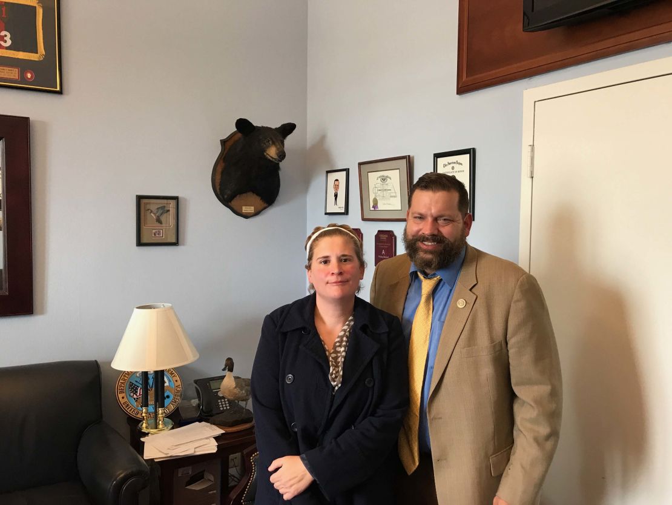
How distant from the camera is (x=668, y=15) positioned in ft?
4.71

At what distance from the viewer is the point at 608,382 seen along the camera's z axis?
159 centimetres

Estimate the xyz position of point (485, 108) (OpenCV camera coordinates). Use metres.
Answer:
(0.58, -0.56, 1.99)

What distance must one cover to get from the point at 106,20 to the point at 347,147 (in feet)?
4.34

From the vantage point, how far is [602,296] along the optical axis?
63.2 inches

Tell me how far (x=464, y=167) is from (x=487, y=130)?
0.55 feet

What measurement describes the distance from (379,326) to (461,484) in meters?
0.47

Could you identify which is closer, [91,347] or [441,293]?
[441,293]

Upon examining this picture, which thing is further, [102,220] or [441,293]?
[102,220]

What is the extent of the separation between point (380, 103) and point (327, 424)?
5.38 feet

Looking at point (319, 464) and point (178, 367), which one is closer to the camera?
point (319, 464)

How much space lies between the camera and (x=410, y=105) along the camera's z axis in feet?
7.64

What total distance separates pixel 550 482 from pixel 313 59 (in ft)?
8.05

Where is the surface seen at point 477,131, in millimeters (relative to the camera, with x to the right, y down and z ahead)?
(560, -475, 2016)

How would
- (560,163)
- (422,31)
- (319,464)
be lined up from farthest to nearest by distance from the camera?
(422,31) → (560,163) → (319,464)

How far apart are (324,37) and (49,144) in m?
1.56

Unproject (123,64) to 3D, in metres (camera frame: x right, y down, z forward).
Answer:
(-1.05, -0.92, 2.52)

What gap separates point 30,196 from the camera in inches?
90.6

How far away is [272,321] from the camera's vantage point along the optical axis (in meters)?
1.53

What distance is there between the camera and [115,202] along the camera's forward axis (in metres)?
2.50

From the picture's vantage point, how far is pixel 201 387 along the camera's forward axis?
253cm

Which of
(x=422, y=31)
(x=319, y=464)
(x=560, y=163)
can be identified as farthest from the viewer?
(x=422, y=31)

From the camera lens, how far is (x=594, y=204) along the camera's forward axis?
161cm
